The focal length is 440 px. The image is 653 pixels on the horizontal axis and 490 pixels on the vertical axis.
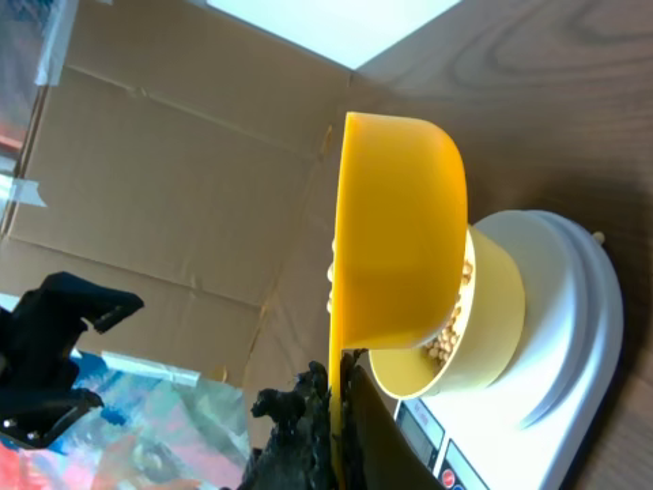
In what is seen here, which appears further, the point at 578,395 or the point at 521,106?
the point at 521,106

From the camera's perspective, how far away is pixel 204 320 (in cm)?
106.2

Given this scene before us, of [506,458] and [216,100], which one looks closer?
[506,458]

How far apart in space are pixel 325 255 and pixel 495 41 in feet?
1.406

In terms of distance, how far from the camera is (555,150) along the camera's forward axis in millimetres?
322

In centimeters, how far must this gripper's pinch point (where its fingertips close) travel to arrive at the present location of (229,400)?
111.5

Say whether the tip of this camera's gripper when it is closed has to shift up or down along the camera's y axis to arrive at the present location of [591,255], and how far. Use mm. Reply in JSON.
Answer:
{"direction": "up", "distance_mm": 29}

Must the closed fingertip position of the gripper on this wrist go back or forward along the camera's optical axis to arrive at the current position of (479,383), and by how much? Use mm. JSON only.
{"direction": "forward", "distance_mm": 149}

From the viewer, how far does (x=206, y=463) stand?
3.744 feet

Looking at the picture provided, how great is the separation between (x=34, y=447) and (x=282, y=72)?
33.95 inches

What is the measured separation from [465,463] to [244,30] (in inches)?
37.20

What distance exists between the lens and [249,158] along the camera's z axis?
1.007 meters

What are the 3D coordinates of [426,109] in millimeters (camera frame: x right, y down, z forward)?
(127, -173, 564)

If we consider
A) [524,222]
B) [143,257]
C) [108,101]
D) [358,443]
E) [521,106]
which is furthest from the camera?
[143,257]

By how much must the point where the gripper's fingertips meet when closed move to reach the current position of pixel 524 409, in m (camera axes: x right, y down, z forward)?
(0.106, 0.052, 0.138)

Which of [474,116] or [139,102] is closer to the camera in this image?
[474,116]

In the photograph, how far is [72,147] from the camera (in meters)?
0.927

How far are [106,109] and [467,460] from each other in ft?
3.125

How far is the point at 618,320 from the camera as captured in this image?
0.731 feet

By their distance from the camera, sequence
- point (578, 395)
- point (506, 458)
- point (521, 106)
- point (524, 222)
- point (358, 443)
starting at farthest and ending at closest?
point (521, 106)
point (524, 222)
point (506, 458)
point (578, 395)
point (358, 443)

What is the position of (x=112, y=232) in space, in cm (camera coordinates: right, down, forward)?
(-47.9, -2.9, 97.6)

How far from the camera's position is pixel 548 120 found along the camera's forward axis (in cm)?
34.0

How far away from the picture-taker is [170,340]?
1.055 metres

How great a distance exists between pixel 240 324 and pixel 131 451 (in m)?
0.422

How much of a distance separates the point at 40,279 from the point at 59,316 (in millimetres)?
721

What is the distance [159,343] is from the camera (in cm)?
105.1

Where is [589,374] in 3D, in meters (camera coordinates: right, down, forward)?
(0.130, 0.064, 0.218)
